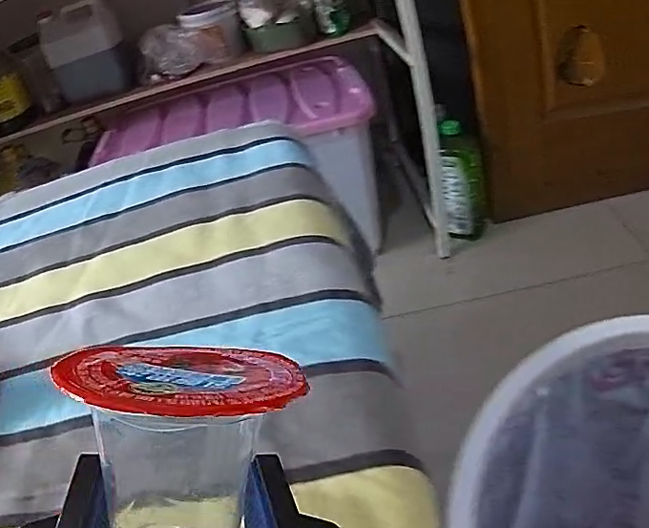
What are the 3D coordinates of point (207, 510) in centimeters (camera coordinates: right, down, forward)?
(-2.0, 4.4, 9.6)

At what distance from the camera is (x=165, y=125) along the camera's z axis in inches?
44.23

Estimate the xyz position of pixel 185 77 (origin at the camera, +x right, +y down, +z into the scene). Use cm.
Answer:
(-26.8, -38.7, 114.5)

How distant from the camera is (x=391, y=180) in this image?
1.41 metres

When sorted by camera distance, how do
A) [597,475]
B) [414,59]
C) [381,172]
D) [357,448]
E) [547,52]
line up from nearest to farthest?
1. [357,448]
2. [597,475]
3. [414,59]
4. [547,52]
5. [381,172]

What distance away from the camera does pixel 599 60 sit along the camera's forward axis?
103.2cm

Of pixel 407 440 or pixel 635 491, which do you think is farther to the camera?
pixel 635 491

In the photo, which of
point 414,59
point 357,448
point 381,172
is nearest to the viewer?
point 357,448

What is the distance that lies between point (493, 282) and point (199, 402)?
41.03 inches

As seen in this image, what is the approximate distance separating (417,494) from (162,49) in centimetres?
111.5

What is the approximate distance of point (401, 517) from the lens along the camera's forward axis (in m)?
0.19

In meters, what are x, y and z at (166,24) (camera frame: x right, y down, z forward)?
(-0.330, -0.553, 1.229)

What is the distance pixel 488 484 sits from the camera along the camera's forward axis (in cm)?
26.0

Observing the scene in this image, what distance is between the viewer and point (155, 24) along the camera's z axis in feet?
4.01

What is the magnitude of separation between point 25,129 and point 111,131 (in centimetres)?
20.1

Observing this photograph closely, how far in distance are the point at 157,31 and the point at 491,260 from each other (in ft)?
2.65

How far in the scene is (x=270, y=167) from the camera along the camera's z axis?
42.9 cm

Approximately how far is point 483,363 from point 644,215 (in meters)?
0.57

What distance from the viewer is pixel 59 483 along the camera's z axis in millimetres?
223

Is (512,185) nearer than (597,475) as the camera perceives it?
No

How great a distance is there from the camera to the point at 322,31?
3.780 feet

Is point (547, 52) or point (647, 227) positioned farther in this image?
point (647, 227)

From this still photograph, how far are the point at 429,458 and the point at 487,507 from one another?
22.21 inches
